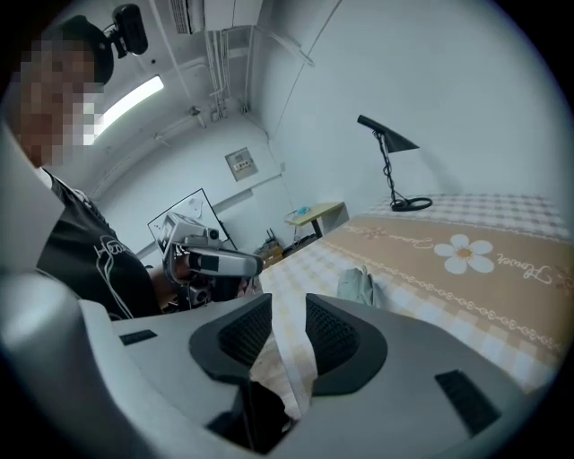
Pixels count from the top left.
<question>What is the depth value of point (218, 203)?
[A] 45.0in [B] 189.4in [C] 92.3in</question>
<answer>C</answer>
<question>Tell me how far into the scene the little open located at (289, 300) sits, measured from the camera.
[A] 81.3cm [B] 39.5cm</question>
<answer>B</answer>
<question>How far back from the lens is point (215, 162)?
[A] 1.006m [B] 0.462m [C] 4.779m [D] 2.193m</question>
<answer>D</answer>
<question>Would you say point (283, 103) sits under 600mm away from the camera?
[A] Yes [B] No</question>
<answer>B</answer>
